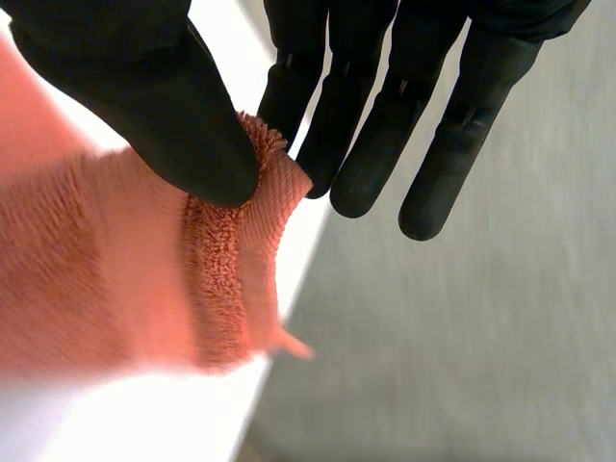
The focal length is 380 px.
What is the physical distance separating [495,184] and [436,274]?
0.218m

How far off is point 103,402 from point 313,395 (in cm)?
96.8

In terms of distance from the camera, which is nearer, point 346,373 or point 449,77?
point 449,77

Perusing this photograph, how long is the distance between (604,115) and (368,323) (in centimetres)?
59.3

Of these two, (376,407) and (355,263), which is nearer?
(355,263)

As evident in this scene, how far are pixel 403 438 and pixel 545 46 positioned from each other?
1.019 meters

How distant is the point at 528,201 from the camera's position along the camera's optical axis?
26.20 inches

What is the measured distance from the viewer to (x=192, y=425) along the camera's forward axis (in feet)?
0.772

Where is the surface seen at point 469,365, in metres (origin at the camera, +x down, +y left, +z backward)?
(0.322, -0.386, -0.884)

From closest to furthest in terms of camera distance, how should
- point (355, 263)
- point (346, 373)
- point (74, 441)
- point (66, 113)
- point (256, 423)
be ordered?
point (74, 441)
point (66, 113)
point (355, 263)
point (346, 373)
point (256, 423)

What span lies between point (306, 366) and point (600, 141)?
0.806 m

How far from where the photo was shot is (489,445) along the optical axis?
1.009 metres

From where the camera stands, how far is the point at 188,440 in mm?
231

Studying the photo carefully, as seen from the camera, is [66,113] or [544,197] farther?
[544,197]

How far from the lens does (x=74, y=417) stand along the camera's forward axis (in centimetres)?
17.9

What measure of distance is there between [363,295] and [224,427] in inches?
24.30

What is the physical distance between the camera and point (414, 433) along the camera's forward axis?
105.4 centimetres

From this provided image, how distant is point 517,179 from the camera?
65.1 cm

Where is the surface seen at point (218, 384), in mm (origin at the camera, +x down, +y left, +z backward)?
(108, 60, -261)

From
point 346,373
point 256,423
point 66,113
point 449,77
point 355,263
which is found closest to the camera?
point 66,113

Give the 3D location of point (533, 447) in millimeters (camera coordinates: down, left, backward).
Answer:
(570, -595, -975)

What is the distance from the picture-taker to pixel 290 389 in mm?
1082

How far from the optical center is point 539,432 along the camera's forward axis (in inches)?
37.17
